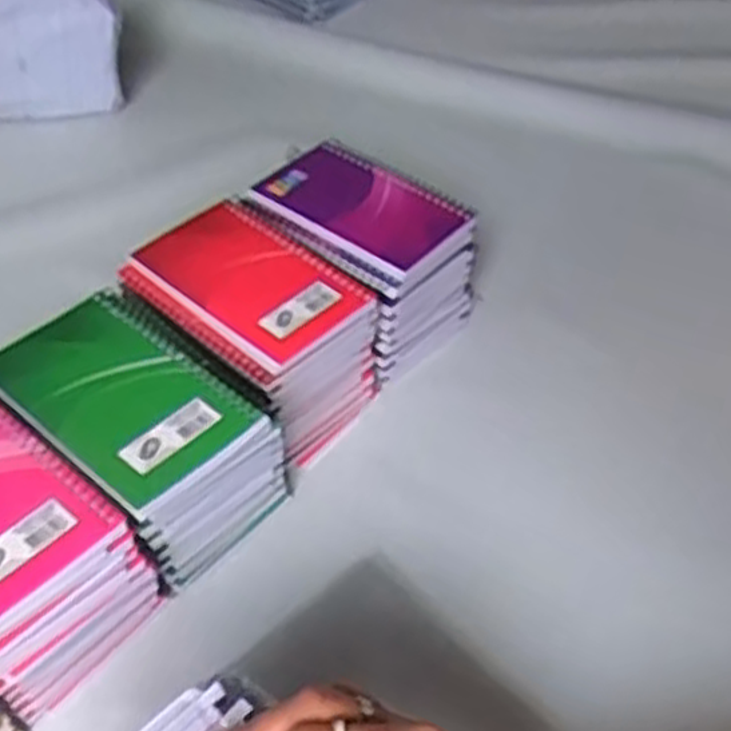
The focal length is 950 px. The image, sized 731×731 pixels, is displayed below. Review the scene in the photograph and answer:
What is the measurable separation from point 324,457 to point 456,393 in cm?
11.9

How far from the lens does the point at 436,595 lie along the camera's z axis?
530 mm

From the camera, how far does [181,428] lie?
45.9cm

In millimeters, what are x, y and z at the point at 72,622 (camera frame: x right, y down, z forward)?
(-135, 119, 438)

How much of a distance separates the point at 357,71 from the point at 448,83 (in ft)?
0.338

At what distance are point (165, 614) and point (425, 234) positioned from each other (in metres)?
0.291

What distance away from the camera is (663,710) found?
486 millimetres

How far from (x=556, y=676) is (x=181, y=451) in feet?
0.767

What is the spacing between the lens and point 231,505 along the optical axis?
1.685 ft

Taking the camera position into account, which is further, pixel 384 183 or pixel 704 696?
pixel 384 183

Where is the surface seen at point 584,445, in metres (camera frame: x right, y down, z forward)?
(0.151, 0.055, 0.649)

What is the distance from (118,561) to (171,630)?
9.0cm

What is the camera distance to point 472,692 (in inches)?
18.93

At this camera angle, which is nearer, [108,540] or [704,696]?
[108,540]

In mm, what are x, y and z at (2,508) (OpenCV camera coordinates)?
(-164, 64, 428)

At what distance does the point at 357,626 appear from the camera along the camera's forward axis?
50.9 centimetres

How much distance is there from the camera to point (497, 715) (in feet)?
1.558

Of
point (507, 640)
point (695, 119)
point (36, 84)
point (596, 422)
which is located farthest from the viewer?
point (695, 119)

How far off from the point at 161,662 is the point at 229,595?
5.1 cm

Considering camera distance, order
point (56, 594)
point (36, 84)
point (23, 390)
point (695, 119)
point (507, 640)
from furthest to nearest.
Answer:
point (695, 119)
point (36, 84)
point (507, 640)
point (23, 390)
point (56, 594)

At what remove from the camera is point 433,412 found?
0.631 metres

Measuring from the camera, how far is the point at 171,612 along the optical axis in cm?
51.2

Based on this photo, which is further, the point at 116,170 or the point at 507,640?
the point at 116,170
